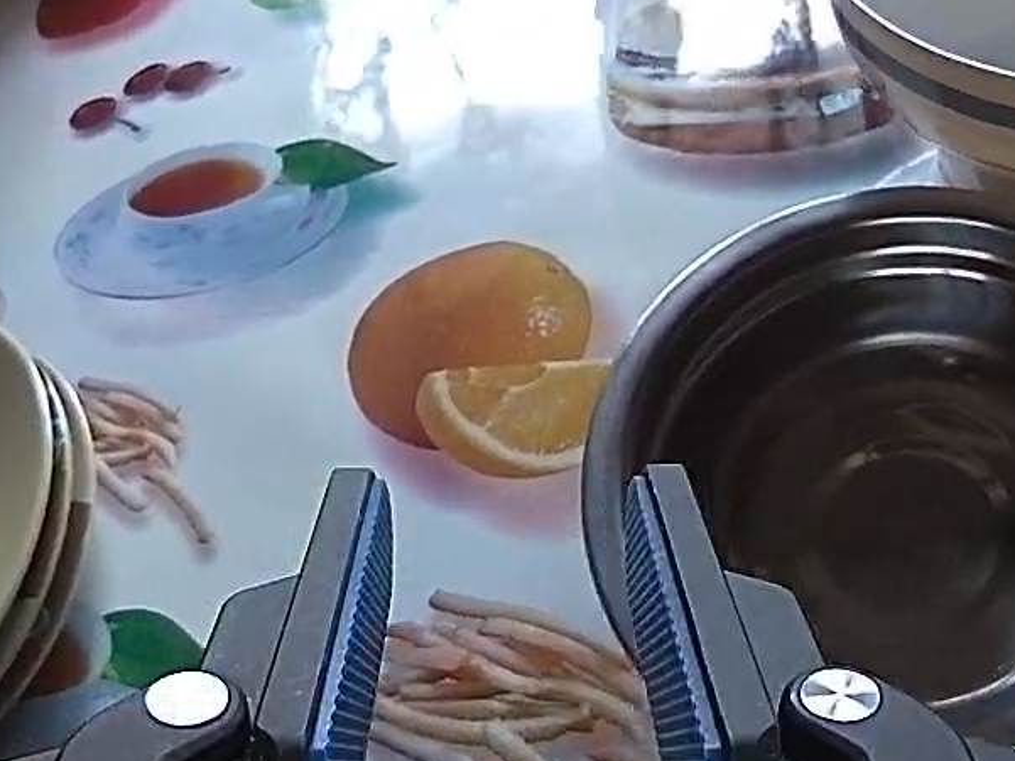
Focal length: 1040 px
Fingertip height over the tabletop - 9.2cm
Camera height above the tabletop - 20.9cm
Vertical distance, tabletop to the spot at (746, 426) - 1.7cm
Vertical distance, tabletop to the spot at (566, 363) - 0.0cm
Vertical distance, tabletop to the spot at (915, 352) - 1.7cm
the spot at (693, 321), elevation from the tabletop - 3.8cm
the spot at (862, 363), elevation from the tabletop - 1.7cm
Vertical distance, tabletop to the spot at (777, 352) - 2.5cm
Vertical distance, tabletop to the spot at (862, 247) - 3.5cm
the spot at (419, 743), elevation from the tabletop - 0.0cm
